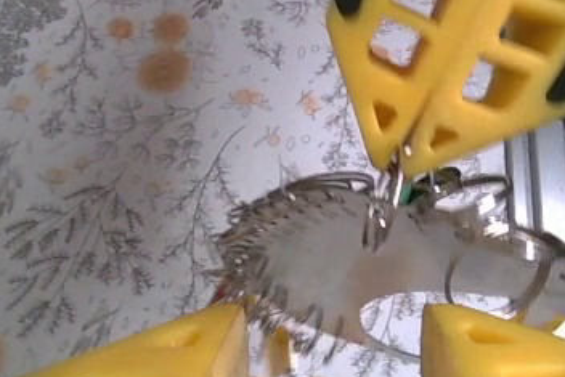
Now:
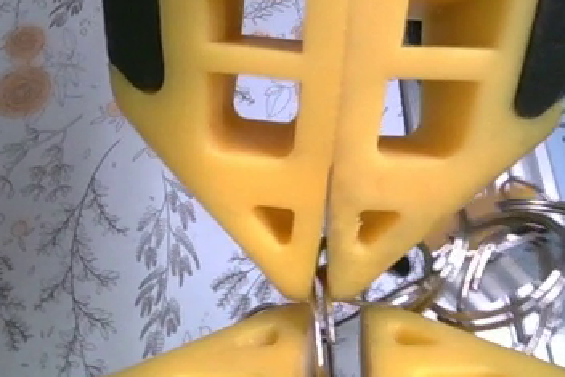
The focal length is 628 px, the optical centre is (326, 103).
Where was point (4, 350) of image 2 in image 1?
[130, 293]
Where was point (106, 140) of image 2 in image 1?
[233, 124]
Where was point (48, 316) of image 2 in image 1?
[170, 271]
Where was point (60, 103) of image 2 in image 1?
[195, 86]
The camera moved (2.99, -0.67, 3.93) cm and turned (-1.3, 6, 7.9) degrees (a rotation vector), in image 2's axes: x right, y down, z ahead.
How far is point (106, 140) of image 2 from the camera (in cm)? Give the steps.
Match in image 1: (233, 124)
Lens distortion: small
With the camera's turn undone = (233, 124) rotated by (1.3, -6, -7.9) degrees = (168, 127)
Shift in x = 168 - 106 = 62 px
Pixels from centre = 168 - 326 = -158 px
Depth = (focal length · move right - pixels from centre · move ahead) / shift = (628 · 2.99 - (-158) · 3.93) / 62 = (1877.72 - (-620.94)) / 62 = 2498.66 / 62 = 40.3 cm
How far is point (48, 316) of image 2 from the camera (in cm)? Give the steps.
Match in image 1: (170, 271)
Lens distortion: small
With the camera's turn undone = (170, 271) rotated by (1.3, -6, -7.9) degrees = (124, 286)
Shift in x = 124 - 48 = 76 px
Pixels from centre = 124 - 326 = -202 px
Depth = (focal length · move right - pixels from centre · move ahead) / shift = (628 · 2.99 - (-202) · 3.93) / 76 = (1877.72 - (-793.86)) / 76 = 2671.58 / 76 = 35.2 cm
